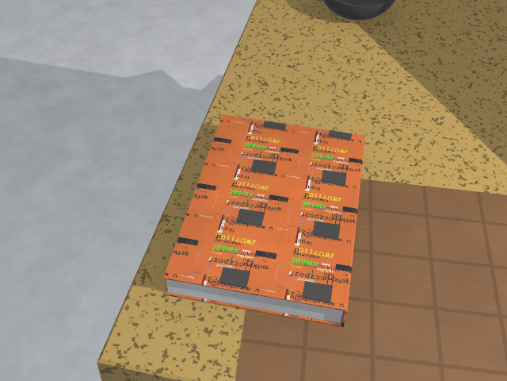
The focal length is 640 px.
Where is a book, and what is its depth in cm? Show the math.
Pixel: (272, 221)
Edges: (191, 202), (355, 231)
Span in the image = √((355 - 191)² + (231 - 202)²) = 167 px
Physical span ≈ 12.7 cm
Depth = focal length × physical span / span in the image = 640 × 12.7 / 167 = 48.7 cm
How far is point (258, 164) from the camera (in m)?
0.53
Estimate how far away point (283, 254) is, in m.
0.47
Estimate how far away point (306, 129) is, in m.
0.57
